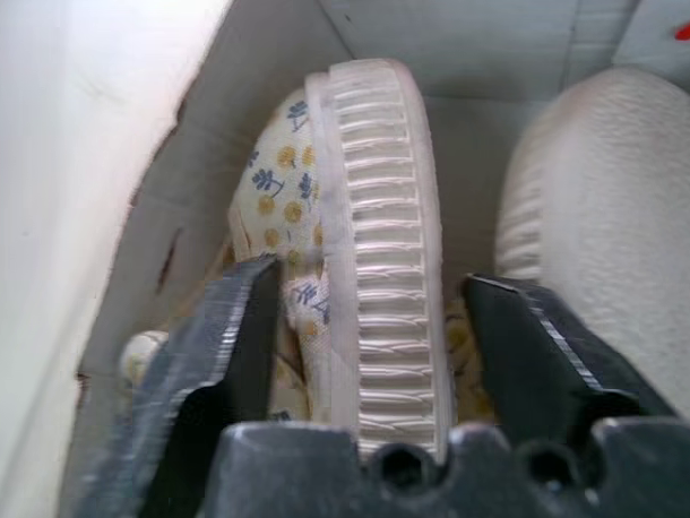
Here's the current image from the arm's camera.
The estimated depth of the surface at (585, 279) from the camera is 93 mm.
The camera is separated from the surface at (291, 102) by 118 mm.
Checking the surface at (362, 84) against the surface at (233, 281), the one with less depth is the surface at (233, 281).
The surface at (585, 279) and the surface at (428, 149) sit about 44 mm from each other.
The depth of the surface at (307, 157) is 109 mm.
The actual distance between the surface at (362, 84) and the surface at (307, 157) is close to 23 mm.
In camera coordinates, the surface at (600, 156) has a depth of 100 mm.
